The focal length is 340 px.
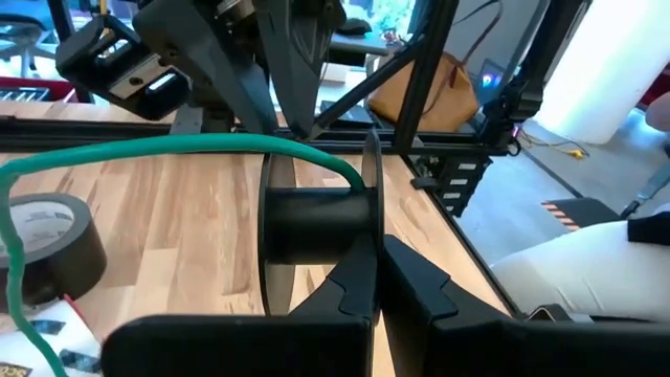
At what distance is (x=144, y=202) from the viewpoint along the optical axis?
493 millimetres

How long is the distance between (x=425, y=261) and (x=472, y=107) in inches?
56.39

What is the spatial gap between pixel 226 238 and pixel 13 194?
30.2 cm

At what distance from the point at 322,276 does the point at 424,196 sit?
0.898 feet

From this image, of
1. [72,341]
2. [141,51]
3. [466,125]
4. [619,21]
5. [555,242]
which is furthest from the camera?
[619,21]

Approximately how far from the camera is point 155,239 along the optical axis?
0.442 metres

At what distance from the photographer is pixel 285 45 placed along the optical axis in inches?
5.23

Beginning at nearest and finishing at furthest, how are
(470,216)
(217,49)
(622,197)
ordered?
(217,49) < (470,216) < (622,197)

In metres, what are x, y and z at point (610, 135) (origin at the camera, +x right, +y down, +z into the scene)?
(2.475, -0.511, 3.041)

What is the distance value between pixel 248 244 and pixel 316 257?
369mm

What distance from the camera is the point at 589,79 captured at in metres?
2.794

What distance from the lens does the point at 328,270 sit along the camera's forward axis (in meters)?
0.451

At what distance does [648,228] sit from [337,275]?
81.4 cm

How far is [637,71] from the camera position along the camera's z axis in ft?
8.607

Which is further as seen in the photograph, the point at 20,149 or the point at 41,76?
the point at 41,76

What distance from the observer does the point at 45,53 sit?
98.03 inches

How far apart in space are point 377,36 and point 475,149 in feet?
1.605

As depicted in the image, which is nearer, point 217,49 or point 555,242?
point 217,49

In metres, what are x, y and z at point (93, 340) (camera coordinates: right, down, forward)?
(-0.184, 0.112, 0.252)

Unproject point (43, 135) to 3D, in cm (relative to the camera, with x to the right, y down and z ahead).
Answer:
(-48.5, -9.3, 55.2)

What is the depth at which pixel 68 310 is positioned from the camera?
25.9 centimetres

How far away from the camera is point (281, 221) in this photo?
0.365 ft

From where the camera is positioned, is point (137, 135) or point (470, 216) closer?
point (137, 135)
